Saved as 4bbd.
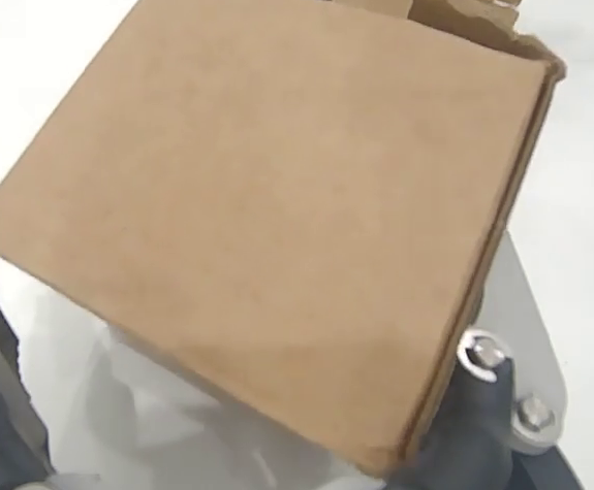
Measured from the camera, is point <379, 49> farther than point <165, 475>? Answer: no
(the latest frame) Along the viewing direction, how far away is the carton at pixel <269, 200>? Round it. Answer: approximately 4 inches
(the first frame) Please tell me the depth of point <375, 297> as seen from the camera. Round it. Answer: approximately 3 inches
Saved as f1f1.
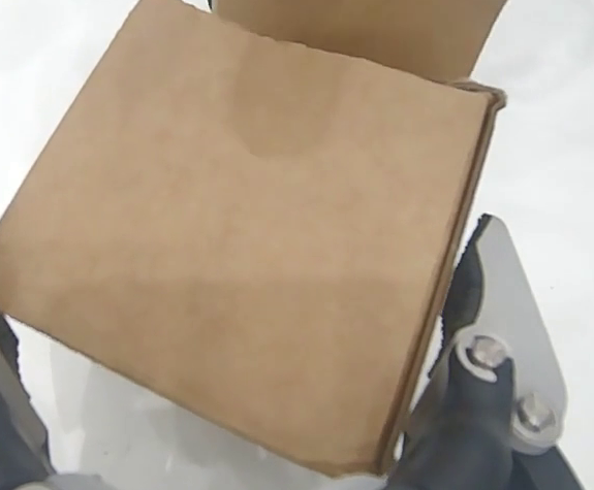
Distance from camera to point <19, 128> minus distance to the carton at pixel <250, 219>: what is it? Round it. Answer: approximately 4 inches
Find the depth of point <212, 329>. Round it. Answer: approximately 3 inches
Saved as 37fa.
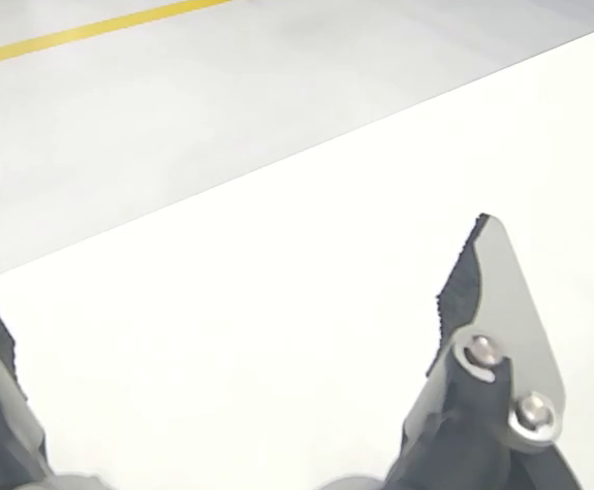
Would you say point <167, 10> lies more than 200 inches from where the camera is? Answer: no
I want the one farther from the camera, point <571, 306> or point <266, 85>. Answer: point <266, 85>
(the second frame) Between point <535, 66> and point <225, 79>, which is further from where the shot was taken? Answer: point <535, 66>
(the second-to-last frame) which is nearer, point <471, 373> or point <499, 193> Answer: point <471, 373>
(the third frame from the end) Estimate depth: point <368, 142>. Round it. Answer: approximately 4 inches
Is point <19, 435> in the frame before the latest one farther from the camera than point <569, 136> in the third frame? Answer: no
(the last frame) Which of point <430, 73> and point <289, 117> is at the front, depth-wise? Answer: point <289, 117>
